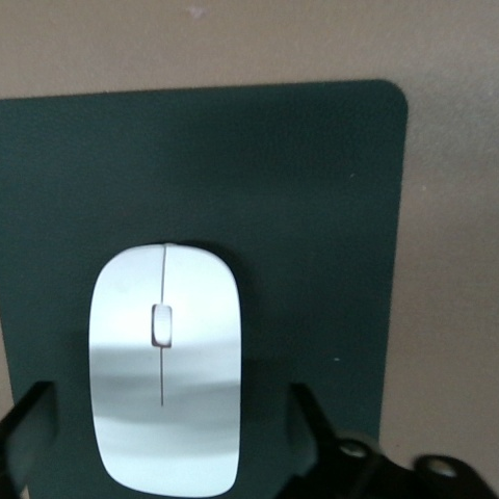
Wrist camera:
What horizontal-and-vertical displacement aligns the gripper with the white mouse seen at x=163, y=364?

Left: 0.1 cm; up: 2.4 cm.

